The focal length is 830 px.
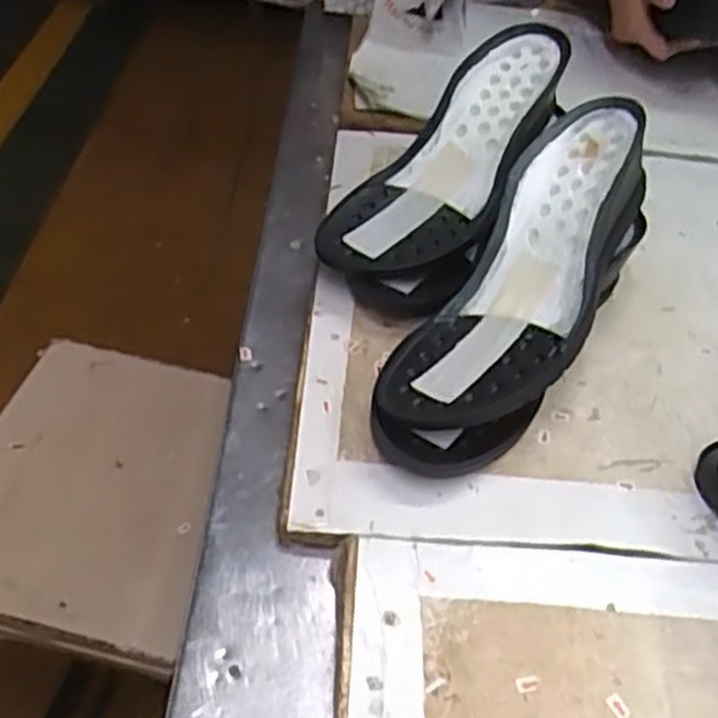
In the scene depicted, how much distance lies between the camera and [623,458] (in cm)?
49.3

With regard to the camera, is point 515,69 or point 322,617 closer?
point 322,617

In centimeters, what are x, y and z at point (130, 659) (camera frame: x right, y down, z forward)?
(-18.1, 23.8, 65.8)

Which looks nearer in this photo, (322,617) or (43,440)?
(322,617)

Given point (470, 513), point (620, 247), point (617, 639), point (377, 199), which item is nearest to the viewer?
point (617, 639)

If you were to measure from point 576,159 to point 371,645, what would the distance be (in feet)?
1.083

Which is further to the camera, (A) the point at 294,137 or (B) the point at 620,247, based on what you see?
(A) the point at 294,137

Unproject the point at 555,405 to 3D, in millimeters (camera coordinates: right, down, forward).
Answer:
(124, 29, 518)

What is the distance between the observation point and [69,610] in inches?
26.15

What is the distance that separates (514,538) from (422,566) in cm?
5.4

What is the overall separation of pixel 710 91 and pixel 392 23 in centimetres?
33.3

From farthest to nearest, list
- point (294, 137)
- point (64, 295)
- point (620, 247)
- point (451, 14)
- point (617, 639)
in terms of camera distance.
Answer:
point (64, 295), point (451, 14), point (294, 137), point (620, 247), point (617, 639)

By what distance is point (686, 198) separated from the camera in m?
0.690

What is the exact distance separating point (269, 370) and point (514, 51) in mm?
309

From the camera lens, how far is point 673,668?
40.0cm

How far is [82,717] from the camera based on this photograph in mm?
1028

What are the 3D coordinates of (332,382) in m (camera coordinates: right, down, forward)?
(-0.017, 0.015, 0.520)

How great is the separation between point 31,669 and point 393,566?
2.959ft

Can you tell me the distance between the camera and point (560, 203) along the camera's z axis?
1.710 feet

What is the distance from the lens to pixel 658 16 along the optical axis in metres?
0.779

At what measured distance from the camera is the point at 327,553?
45.0 cm

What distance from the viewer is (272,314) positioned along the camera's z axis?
23.25 inches

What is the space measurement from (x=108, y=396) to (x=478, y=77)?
0.466 meters
